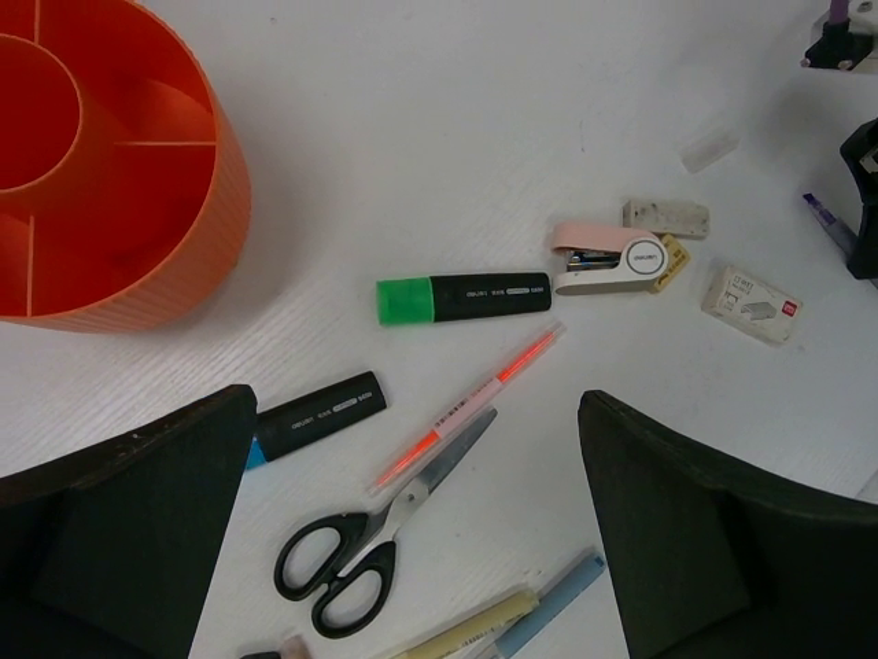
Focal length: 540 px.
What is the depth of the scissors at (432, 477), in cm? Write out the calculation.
Real size ≈ 13.7 cm
Endpoints: (325, 586), (495, 415)
Size in pixels = √((495 - 325)² + (586 - 415)²) = 241 px
Distance from the camera = focal length × real size / size in pixels = 540 × 13.7 / 241 = 30.7 cm
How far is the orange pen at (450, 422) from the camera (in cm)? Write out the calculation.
Real size ≈ 14.8 cm
Endpoints: (373, 486), (563, 330)
Size in pixels = √((563 - 373)² + (486 - 330)²) = 246 px
Distance from the camera = focal length × real size / size in pixels = 540 × 14.8 / 246 = 32.5 cm
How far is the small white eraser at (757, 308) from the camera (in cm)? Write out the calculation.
Real size ≈ 5.7 cm
Endpoints: (712, 285), (793, 327)
Size in pixels = √((793 - 712)² + (327 - 285)²) = 91 px
Distance from the camera = focal length × real size / size in pixels = 540 × 5.7 / 91 = 33.8 cm
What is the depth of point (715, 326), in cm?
34.6
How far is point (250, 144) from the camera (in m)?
0.32
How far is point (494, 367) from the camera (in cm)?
32.6
